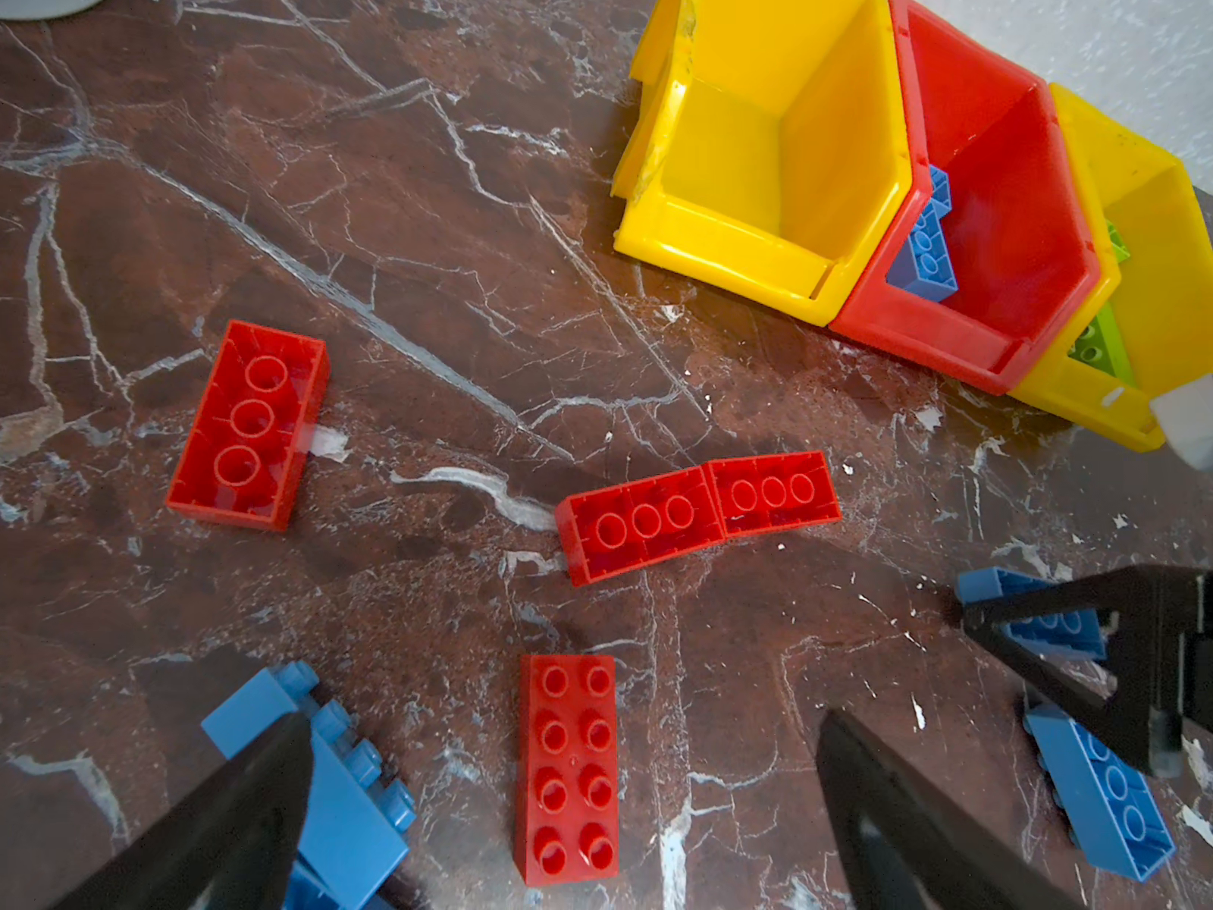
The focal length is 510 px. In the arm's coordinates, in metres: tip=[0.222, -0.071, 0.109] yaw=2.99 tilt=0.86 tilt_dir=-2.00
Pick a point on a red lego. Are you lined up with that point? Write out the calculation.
Red lego: pixel (568, 823)
Where the gripper would land if it went straight down: (471, 702)
Offset right in the picture: about 0.030 m
Offset up in the picture: about -0.034 m
Picture right, in the arm's axes = (cos(yaw), sin(yaw)) = (cos(2.99), sin(2.99)) = (-0.989, 0.151)
Picture up, in the arm's axes = (-sin(yaw), cos(yaw)) = (-0.151, -0.989)
Move = offset right * picture right + offset up * picture up = 0.030 * (-0.989, 0.151) + (-0.034) * (-0.151, -0.989) = (-0.025, 0.038) m
New position = tip + move = (0.222, -0.071) + (-0.025, 0.038) = (0.197, -0.033) m
Distance to move = sqrt((-0.025)^2 + 0.038^2) = 0.045 m
Lined up (within 0.02 m)? 0.045 >= 0.02, so no
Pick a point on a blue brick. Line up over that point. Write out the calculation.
Blue brick: pixel (1104, 794)
Where the gripper would land if it went straight down: (471, 702)
Offset right in the picture: about 0.284 m
Offset up in the picture: about -0.042 m
Picture right, in the arm's axes = (cos(yaw), sin(yaw)) = (cos(2.99), sin(2.99)) = (-0.989, 0.151)
Picture up, in the arm's axes = (-sin(yaw), cos(yaw)) = (-0.151, -0.989)
Move = offset right * picture right + offset up * picture up = 0.284 * (-0.989, 0.151) + (-0.042) * (-0.151, -0.989) = (-0.275, 0.084) m
New position = tip + move = (0.222, -0.071) + (-0.275, 0.084) = (-0.053, 0.013) m
Distance to move = sqrt((-0.275)^2 + 0.084^2) = 0.288 m
Lined up already (within 0.02 m)? 0.288 >= 0.02, so no
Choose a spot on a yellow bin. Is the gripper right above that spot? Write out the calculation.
Yellow bin: pixel (765, 175)
Where the gripper would land if it went straight down: (471, 702)
Offset right in the picture: about 0.166 m
Offset up in the picture: about 0.279 m
Picture right, in the arm's axes = (cos(yaw), sin(yaw)) = (cos(2.99), sin(2.99)) = (-0.989, 0.151)
Picture up, in the arm's axes = (-sin(yaw), cos(yaw)) = (-0.151, -0.989)
Move = offset right * picture right + offset up * picture up = 0.166 * (-0.989, 0.151) + 0.279 * (-0.151, -0.989) = (-0.206, -0.251) m
New position = tip + move = (0.222, -0.071) + (-0.206, -0.251) = (0.016, -0.322) m
Distance to move = sqrt((-0.206)^2 + (-0.251)^2) = 0.325 m
Lined up (within 0.02 m)? 0.325 >= 0.02, so no
